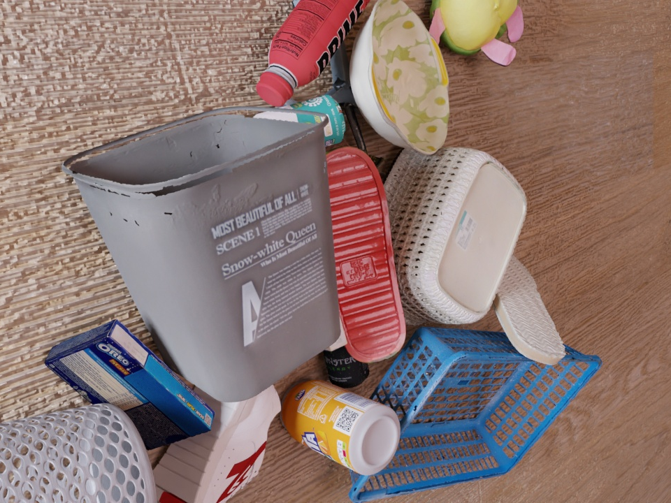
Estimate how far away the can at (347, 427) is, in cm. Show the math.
Opposite edges: (284, 396), (395, 452)
Physical size parallel to the image plane ≈ 14.6 cm
Size in pixels = √((395 − 284)² + (452 − 396)²) = 124 px
Focal length ≈ 640 px
Depth = focal length × physical size / size in pixels = 640 × 14.6 / 124 = 75.4 cm
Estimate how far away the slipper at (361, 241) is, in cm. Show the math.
Opposite edges: (346, 147), (379, 361)
Physical size parallel to the image plane ≈ 25.2 cm
Size in pixels = √((379 − 346)² + (361 − 147)²) = 217 px
Depth = focal length × physical size / size in pixels = 640 × 25.2 / 217 = 74.3 cm
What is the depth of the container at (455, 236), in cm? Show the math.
Opposite edges: (456, 147), (456, 325)
Physical size parallel to the image plane ≈ 23.4 cm
Size in pixels = 325 − 147 = 178 px
Depth = focal length × physical size / size in pixels = 640 × 23.4 / 178 = 84.1 cm
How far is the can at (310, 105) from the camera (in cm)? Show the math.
Opposite edges: (260, 112), (338, 143)
Physical size parallel to the image plane ≈ 9.2 cm
Size in pixels = √((338 − 260)² + (143 − 112)²) = 84 px
Depth = focal length × physical size / size in pixels = 640 × 9.2 / 84 = 70.1 cm
